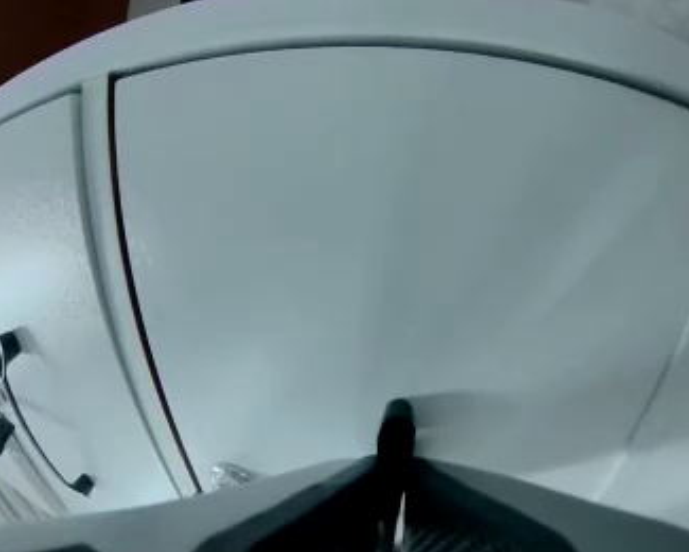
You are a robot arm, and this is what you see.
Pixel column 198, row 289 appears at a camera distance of 0.093 m.
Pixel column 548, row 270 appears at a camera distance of 0.073 m.
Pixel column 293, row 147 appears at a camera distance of 0.077 m.
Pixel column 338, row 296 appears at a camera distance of 0.086 m.
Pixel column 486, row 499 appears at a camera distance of 0.063 m.
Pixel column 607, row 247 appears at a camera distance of 0.068 m.
